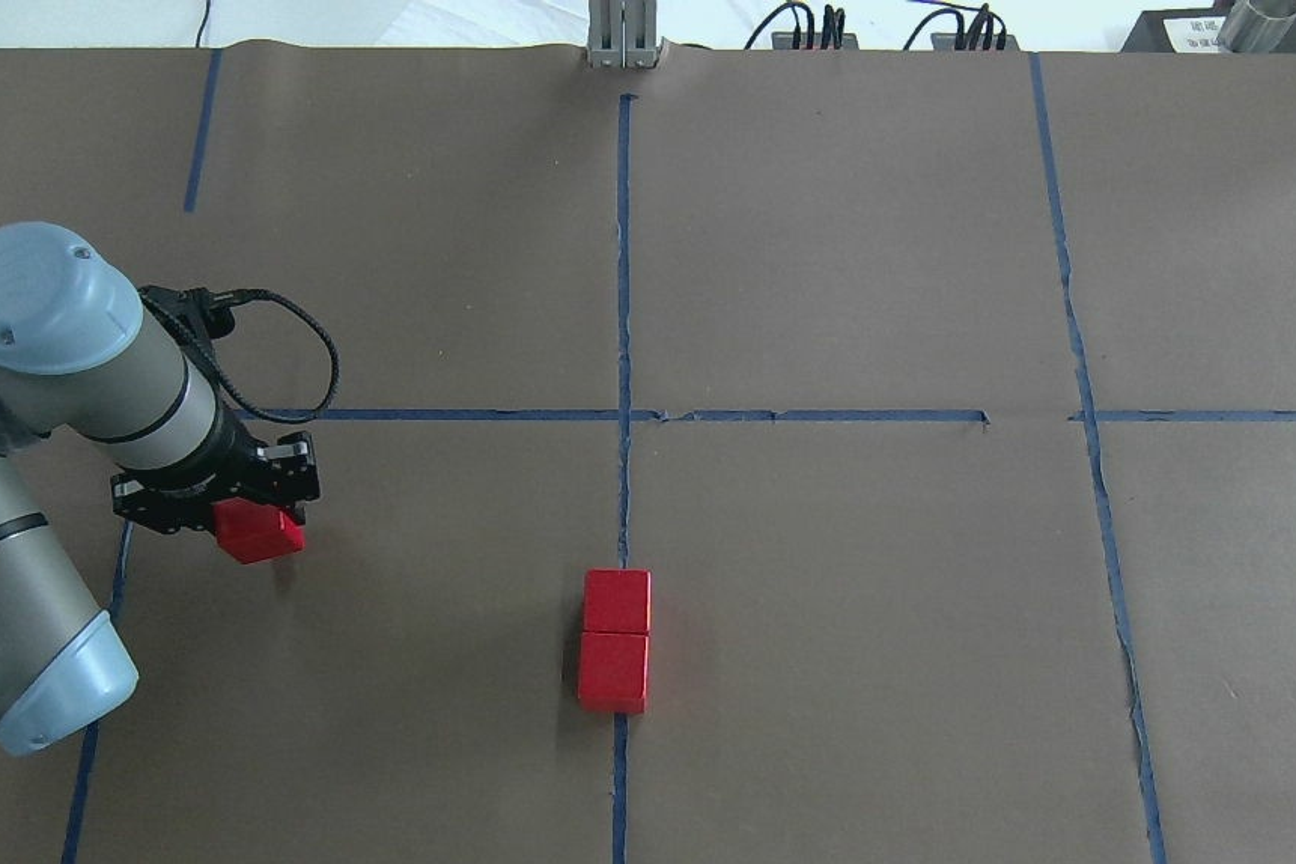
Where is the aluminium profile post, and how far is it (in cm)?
(622, 33), 99.2 cm
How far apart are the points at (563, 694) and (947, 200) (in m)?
0.58
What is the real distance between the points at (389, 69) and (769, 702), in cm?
71.1
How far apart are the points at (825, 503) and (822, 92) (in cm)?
43.3
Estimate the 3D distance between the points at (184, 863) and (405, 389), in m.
0.41
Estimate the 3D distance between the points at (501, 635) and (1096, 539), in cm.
48.7
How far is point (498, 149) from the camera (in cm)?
99.2
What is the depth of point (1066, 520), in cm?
86.5
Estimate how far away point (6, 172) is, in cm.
98.0
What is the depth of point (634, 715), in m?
0.80
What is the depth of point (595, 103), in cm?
101.6
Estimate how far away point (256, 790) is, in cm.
78.8
